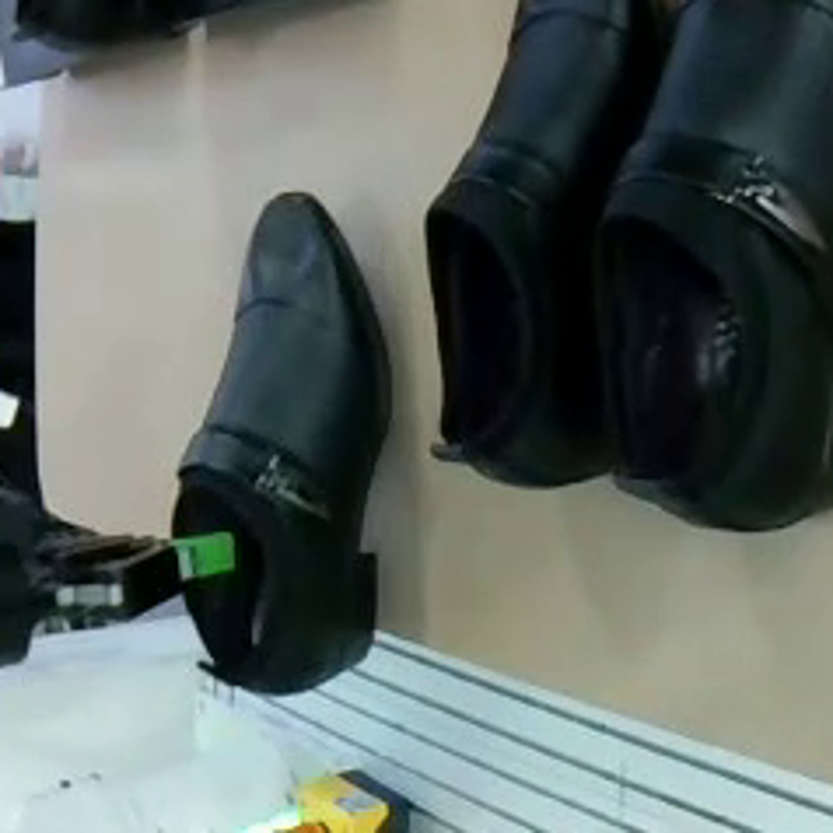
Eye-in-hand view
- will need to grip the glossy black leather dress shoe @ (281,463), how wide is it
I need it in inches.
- 3.9 in
